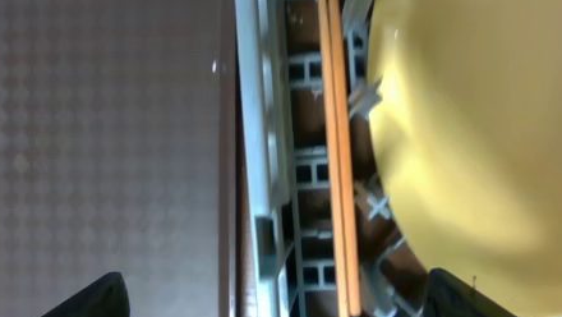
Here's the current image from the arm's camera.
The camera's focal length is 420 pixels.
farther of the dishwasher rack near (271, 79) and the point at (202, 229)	The point at (202, 229).
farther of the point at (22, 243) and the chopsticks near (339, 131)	The point at (22, 243).
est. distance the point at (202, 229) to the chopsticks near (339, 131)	117 mm.
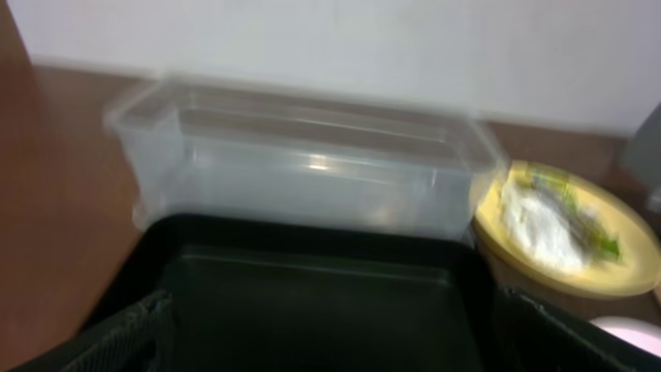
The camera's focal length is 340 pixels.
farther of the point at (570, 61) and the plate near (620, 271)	The point at (570, 61).
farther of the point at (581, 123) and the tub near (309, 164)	The point at (581, 123).
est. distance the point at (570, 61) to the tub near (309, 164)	519 mm.
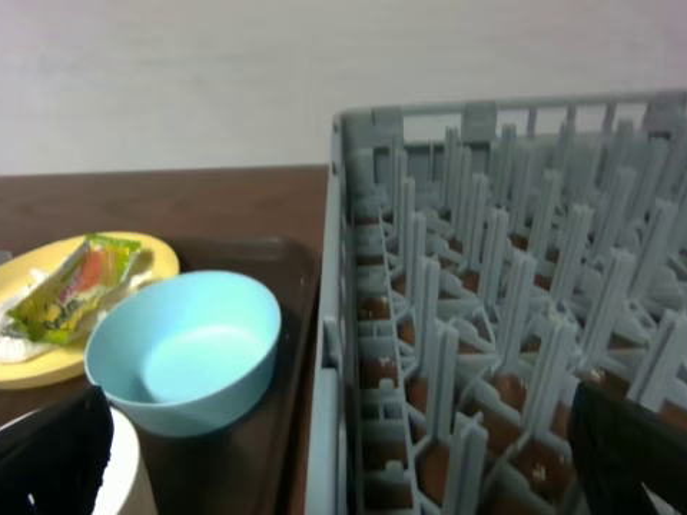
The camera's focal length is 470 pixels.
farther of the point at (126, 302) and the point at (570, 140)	The point at (570, 140).
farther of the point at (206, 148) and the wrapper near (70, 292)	The point at (206, 148).
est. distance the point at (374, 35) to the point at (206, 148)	249 mm.
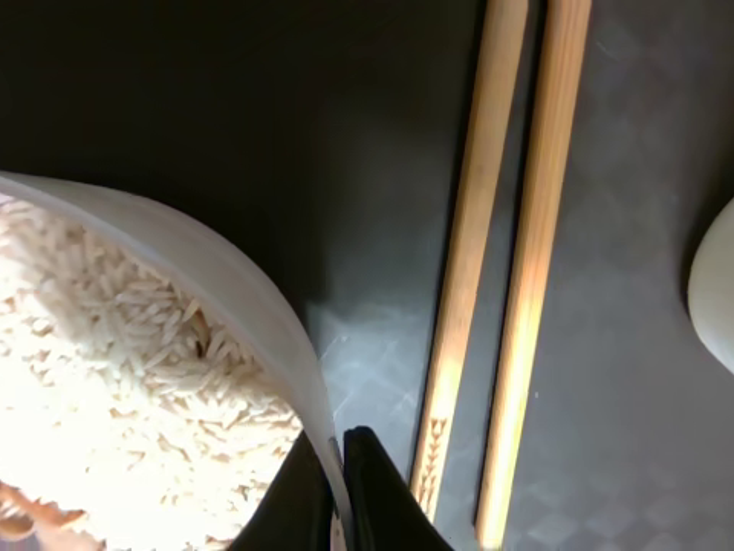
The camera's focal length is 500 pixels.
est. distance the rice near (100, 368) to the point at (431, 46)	99 mm.
